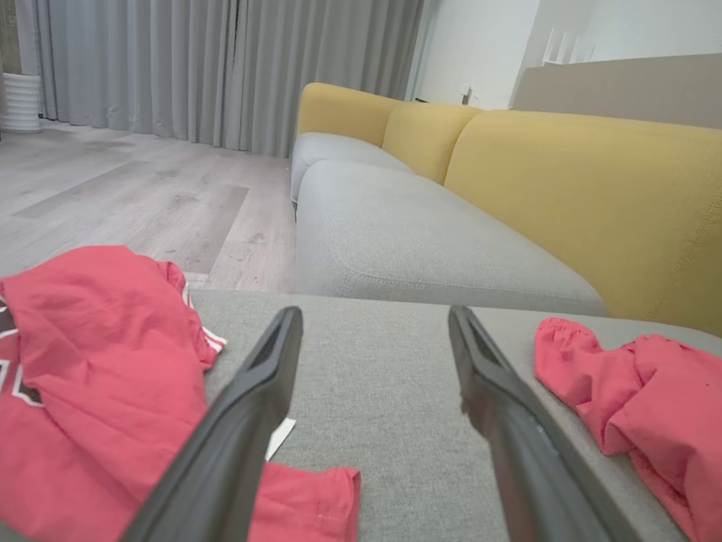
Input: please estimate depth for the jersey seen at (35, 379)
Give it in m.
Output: 0.19
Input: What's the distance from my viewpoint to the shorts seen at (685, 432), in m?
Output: 0.20
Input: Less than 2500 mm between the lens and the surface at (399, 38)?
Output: nope
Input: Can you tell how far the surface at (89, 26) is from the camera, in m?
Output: 2.84
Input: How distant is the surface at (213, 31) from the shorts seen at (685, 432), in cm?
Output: 370
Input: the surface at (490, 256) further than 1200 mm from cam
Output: nope
